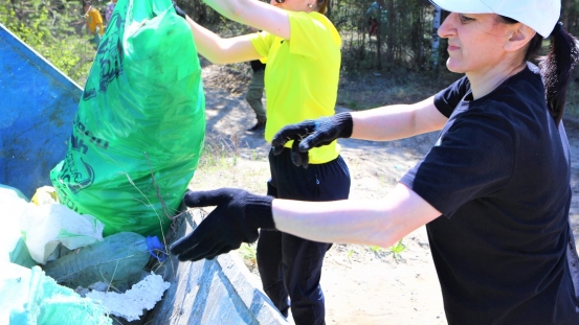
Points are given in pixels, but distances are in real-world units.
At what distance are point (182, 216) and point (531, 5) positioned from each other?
5.42ft

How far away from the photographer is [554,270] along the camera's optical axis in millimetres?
1594

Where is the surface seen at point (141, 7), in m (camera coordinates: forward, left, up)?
(2.53, 0.61, 0.64)

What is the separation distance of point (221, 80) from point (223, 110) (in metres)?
1.68

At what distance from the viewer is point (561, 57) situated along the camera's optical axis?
1.60 meters

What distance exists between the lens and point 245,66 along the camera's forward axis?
1100cm

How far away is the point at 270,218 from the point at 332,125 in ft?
1.96

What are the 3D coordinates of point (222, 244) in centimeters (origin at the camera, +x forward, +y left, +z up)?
(147, 16, -19)

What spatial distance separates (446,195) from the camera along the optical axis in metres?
1.30

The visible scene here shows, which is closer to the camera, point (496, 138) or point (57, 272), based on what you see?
point (496, 138)

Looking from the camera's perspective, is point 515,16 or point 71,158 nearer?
point 515,16

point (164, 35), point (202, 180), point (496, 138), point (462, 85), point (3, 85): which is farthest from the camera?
point (202, 180)

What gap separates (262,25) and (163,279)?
1.06 metres

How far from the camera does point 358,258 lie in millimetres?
4051

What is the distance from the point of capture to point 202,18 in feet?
47.1

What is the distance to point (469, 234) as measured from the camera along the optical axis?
4.96 ft

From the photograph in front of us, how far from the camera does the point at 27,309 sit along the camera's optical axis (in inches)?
62.5

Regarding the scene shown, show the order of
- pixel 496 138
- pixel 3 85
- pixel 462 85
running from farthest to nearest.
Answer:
pixel 3 85 → pixel 462 85 → pixel 496 138

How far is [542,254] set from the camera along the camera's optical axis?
154 centimetres

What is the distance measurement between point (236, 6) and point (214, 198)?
36.4 inches

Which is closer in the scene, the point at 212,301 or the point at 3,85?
the point at 212,301

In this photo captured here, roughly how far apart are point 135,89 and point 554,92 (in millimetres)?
1500

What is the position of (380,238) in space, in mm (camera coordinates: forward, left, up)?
(1342, -193, -162)
